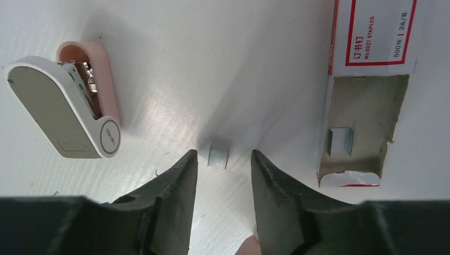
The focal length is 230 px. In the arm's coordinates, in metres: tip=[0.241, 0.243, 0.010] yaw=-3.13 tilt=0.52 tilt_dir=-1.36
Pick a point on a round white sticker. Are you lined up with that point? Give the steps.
Round white sticker: at (110, 132)
Spot straight below the gripper: (224, 151)
Offset right in the picture: about -0.068 m
Offset up in the picture: about 0.017 m
Picture right, in the arm's axes = (cos(yaw), sin(yaw)) = (cos(-3.13), sin(-3.13)) = (-1.000, -0.012)
Picture up, in the arm's axes = (-sin(yaw), cos(yaw)) = (0.012, -1.000)
Move = offset right * picture right + offset up * picture up = -0.068 * (-1.000, -0.012) + 0.017 * (0.012, -1.000) = (0.068, -0.016) m
New position = tip + move = (0.241, 0.243) + (0.068, -0.016) = (0.309, 0.227) m
Distance to move = sqrt(0.068^2 + (-0.016)^2) = 0.070 m
Lined up (within 0.02 m)? 0.070 >= 0.02, so no
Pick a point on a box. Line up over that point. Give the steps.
Box: at (377, 26)
Spot straight below the gripper: (224, 151)
Offset right in the picture: about 0.073 m
Offset up in the picture: about 0.076 m
Picture right, in the arm's axes = (cos(yaw), sin(yaw)) = (cos(-3.13), sin(-3.13)) = (-1.000, -0.012)
Picture up, in the arm's axes = (-sin(yaw), cos(yaw)) = (0.012, -1.000)
Move = offset right * picture right + offset up * picture up = 0.073 * (-1.000, -0.012) + 0.076 * (0.012, -1.000) = (-0.072, -0.077) m
New position = tip + move = (0.241, 0.243) + (-0.072, -0.077) = (0.169, 0.166) m
Distance to move = sqrt((-0.072)^2 + (-0.077)^2) = 0.105 m
Already lined up (within 0.02 m)? 0.105 >= 0.02, so no
